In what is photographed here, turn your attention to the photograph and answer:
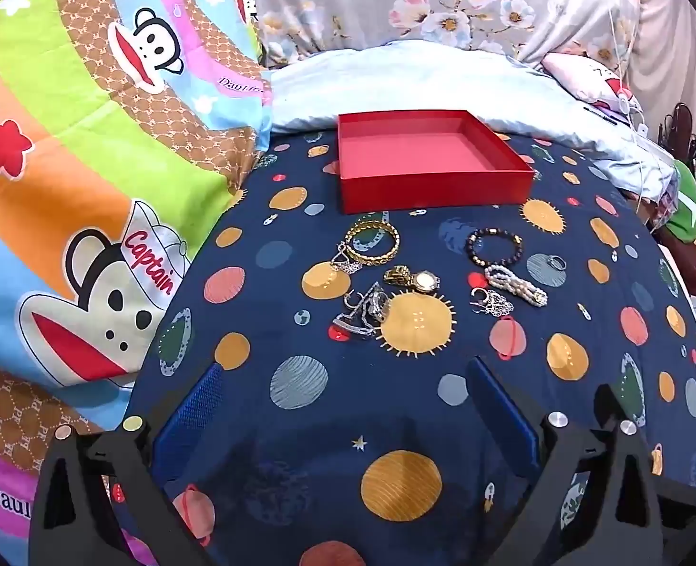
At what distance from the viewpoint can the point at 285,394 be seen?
207mm

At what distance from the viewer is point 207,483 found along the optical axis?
0.523 ft

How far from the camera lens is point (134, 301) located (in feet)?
0.825

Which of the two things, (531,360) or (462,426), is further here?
(531,360)

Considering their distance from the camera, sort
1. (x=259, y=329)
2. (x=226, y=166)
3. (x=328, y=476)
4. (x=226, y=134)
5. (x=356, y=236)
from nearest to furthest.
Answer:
(x=328, y=476), (x=259, y=329), (x=356, y=236), (x=226, y=166), (x=226, y=134)

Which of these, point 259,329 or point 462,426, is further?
point 259,329

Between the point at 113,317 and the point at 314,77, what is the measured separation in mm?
831

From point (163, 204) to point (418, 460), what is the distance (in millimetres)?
348

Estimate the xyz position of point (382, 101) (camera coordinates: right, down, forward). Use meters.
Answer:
(0.072, -0.370, 0.514)

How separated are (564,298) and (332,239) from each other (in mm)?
254

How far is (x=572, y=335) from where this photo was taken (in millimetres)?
208

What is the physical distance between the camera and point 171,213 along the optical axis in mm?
287

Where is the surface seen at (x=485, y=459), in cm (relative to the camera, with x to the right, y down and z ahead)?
(9.6, 12.3, 16.1)

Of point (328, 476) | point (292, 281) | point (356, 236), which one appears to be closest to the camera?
point (328, 476)

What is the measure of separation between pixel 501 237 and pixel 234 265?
296 mm

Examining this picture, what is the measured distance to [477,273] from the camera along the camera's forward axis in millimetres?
266

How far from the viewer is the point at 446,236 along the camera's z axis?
0.301 metres

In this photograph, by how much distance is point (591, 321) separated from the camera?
0.212m

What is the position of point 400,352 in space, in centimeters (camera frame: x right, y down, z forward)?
(4.1, 5.4, 22.4)

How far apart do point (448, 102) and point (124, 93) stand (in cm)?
60.2

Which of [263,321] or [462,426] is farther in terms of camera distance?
[263,321]

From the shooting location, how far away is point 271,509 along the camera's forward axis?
5.92 inches

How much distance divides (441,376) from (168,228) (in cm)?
31.4
